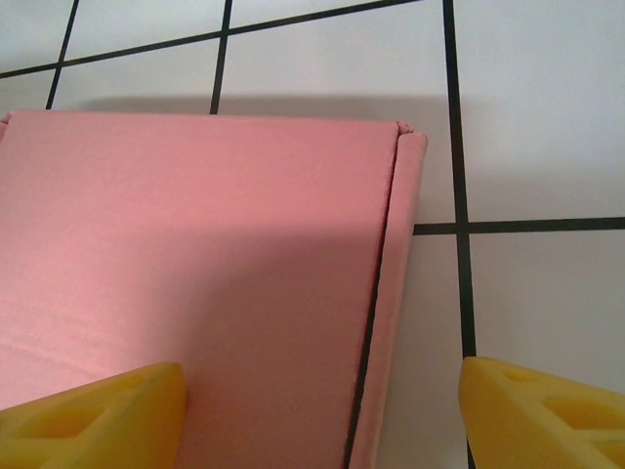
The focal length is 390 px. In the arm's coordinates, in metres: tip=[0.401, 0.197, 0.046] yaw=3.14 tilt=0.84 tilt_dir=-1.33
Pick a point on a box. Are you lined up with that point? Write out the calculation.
Box: at (196, 254)
Where the gripper would land if lowered vertically: (320, 381)
Offset right in the picture ≈ -0.032 m
Offset up in the picture ≈ 0.032 m
Picture right, in the arm's axes = (cos(yaw), sin(yaw)) = (cos(3.14), sin(3.14)) = (-1.000, 0.002)
Picture up, in the arm's axes = (-sin(yaw), cos(yaw)) = (-0.002, -1.000)
Move = offset right · picture right + offset up · picture up = -0.032 · (-1.000, 0.002) + 0.032 · (-0.002, -1.000) = (0.032, -0.032) m
Goal = tip + move = (0.401, 0.197) + (0.032, -0.032) = (0.433, 0.165) m
Length of the move = √(0.032² + (-0.032)²) = 0.045 m
Lined up (within 0.02 m)? 0.045 ≥ 0.02, so no
